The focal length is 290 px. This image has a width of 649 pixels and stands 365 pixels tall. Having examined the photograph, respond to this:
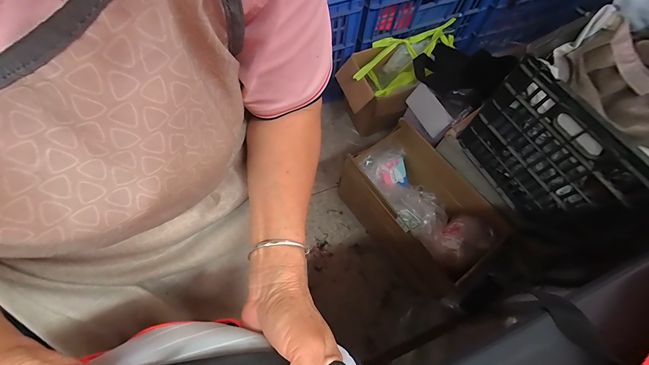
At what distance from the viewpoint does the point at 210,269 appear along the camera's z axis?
345 millimetres

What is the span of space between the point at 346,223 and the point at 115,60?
3.273 ft

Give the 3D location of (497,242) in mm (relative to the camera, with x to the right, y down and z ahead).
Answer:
(475, 164, 785)

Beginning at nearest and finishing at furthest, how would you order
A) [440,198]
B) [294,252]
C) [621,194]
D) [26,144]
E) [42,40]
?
[42,40]
[26,144]
[294,252]
[621,194]
[440,198]

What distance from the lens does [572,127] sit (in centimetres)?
49.4

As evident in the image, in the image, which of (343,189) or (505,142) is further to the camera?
(343,189)

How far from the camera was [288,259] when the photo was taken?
0.249 metres

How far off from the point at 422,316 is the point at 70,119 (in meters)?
1.023

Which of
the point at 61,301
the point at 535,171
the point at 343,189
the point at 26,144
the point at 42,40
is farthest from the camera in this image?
the point at 343,189

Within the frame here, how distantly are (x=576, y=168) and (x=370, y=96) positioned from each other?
0.640 m

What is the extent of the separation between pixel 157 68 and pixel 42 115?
64mm

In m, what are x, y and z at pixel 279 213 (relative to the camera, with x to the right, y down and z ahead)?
(-0.042, 0.029, 0.268)

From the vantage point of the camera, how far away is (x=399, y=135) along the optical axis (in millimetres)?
948

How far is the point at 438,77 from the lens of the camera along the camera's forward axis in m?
0.926

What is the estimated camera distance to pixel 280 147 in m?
0.299

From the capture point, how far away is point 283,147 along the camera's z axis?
29.8 centimetres

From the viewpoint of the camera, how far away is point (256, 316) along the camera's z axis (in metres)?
0.231

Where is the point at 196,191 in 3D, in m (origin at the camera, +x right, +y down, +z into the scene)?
(-0.110, 0.008, 0.245)

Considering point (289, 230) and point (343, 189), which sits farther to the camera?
point (343, 189)

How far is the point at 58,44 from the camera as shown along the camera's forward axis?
0.124 metres

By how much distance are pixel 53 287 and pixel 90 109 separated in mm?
271

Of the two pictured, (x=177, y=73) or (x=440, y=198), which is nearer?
(x=177, y=73)

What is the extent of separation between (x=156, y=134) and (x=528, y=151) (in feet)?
2.169
